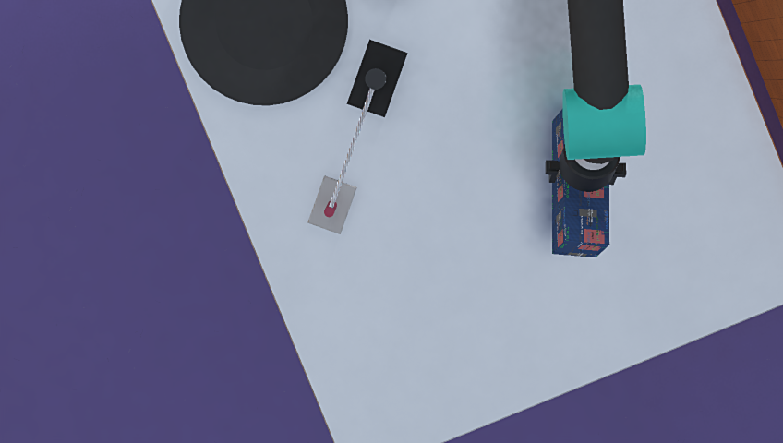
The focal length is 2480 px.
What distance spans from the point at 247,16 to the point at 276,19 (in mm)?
46

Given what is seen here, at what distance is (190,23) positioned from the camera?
390.4cm

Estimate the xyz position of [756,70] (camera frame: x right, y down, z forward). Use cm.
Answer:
(67.7, -28.0, 460.0)

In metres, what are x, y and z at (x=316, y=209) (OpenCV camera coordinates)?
(-0.119, -0.020, 3.921)

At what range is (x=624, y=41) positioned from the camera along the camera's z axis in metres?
3.464

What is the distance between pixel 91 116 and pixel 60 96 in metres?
0.069

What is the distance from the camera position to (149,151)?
460.9 centimetres

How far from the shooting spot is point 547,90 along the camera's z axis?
392.4 centimetres

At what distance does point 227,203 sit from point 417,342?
78.5 centimetres

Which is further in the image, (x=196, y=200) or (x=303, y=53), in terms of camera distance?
(x=196, y=200)

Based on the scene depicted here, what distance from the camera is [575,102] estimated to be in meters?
3.480

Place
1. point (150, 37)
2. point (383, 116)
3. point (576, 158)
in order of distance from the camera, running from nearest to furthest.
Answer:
point (576, 158)
point (383, 116)
point (150, 37)

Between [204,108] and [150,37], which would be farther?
[150,37]

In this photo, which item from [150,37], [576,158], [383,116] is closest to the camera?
[576,158]

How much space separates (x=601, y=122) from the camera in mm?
3473

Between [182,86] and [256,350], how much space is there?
51.1 cm

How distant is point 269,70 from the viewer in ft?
12.855

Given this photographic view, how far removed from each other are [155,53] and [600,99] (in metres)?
1.351

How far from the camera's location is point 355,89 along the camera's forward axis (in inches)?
153.91

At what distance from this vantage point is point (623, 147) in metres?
3.491

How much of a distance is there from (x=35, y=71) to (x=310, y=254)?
0.910 meters

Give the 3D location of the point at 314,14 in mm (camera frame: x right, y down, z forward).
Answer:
(-122, -327, 3912)
